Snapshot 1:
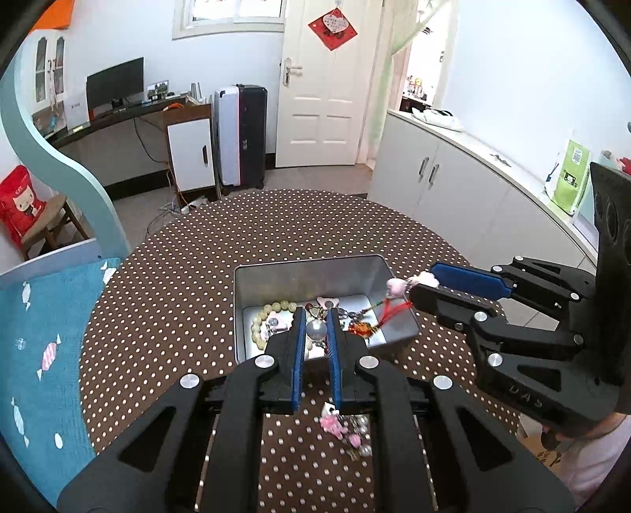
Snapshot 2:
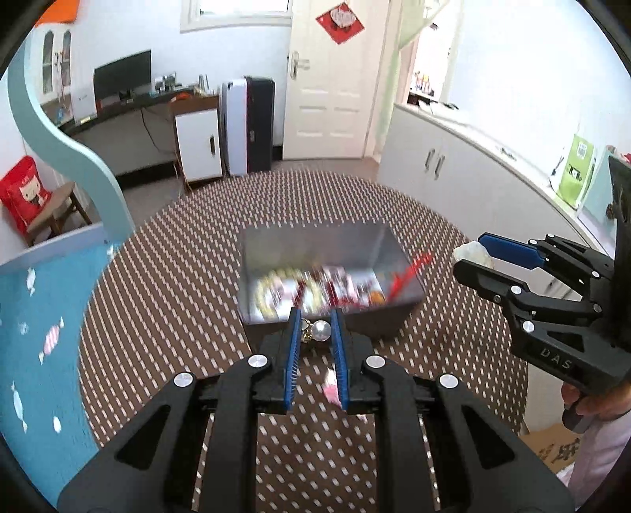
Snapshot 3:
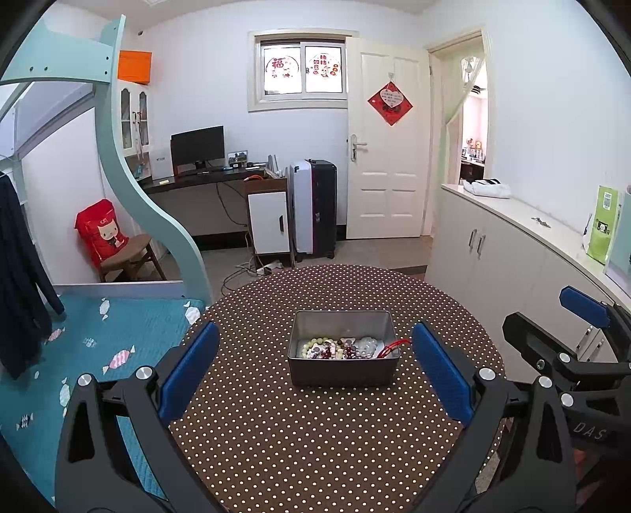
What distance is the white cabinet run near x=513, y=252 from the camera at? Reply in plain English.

From where the picture was taken, the white cabinet run near x=513, y=252 is about 30.3 inches away.

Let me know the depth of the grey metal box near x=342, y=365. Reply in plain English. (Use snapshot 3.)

The distance between the lens and the grey metal box near x=342, y=365 is 11.1 inches.

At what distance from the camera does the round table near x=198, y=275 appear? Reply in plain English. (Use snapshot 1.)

The picture puts the round table near x=198, y=275 at a depth of 11.0 inches.

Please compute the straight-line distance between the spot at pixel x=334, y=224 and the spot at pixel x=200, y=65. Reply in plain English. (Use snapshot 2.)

As the crow flies, the spot at pixel x=334, y=224 to the spot at pixel x=200, y=65 is 78.9 inches.

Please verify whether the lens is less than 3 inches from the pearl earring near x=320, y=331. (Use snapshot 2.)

No.

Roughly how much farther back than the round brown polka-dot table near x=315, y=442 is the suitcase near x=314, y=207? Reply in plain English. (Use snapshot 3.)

From the camera, the suitcase near x=314, y=207 is more distant than the round brown polka-dot table near x=315, y=442 by 63.6 inches.

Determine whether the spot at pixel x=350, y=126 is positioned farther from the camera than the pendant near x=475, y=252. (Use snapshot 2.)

Yes.

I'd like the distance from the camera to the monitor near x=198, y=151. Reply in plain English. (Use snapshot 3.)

The z-distance from the camera to the monitor near x=198, y=151 is 72.7 inches.

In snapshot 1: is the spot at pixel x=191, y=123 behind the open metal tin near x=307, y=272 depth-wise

Yes.

